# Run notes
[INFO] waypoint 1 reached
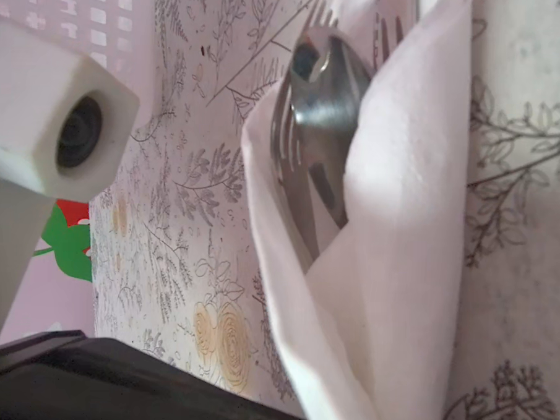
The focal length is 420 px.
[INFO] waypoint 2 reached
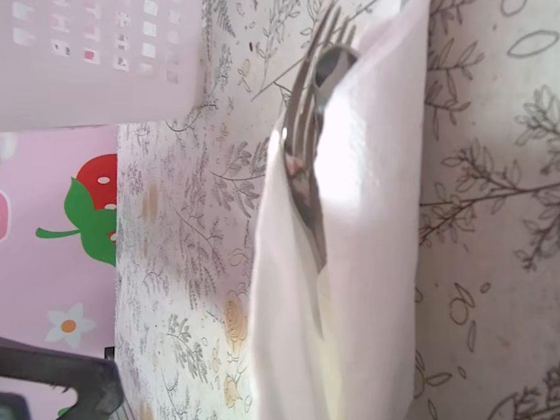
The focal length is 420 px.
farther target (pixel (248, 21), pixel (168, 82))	pixel (168, 82)
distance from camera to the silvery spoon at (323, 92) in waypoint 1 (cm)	9.6
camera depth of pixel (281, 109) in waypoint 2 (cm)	18.7
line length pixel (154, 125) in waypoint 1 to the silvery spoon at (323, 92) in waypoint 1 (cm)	22.6
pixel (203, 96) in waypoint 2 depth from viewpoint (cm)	28.6
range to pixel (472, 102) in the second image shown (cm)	9.5
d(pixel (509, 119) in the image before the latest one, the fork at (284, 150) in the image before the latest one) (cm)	5.3
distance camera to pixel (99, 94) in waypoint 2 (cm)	24.7
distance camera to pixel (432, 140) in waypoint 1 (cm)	7.6
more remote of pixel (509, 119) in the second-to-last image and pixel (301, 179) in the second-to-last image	pixel (301, 179) in the second-to-last image
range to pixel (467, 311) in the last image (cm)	9.2
